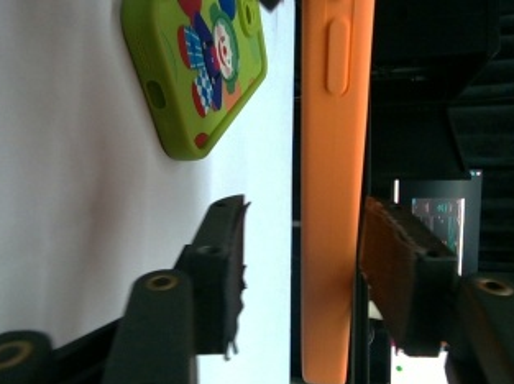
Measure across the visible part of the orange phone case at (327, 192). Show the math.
Actual size ≈ 1.5 cm
Edges: (303, 192), (360, 193)
Size in pixels = √((360 − 303)² + (193 − 192)²) = 57 px
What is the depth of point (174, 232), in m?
0.173
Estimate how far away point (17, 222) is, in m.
0.095
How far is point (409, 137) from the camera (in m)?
1.533
